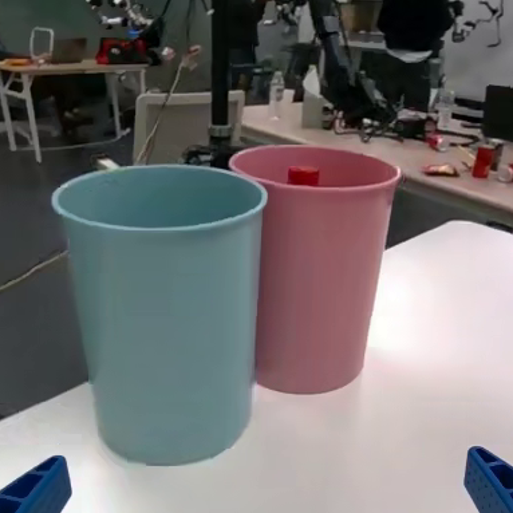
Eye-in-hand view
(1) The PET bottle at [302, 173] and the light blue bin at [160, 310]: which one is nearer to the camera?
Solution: It looks like the light blue bin is nearer.
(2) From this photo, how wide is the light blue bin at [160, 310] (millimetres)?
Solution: My estimate is 143 millimetres.
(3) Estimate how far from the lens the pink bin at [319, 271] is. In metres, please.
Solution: Close to 0.481 metres.
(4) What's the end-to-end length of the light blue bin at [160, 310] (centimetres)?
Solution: I'd say 26.7 centimetres.
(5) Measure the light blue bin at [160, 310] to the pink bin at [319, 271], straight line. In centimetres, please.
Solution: Best guess: 16.5 centimetres.
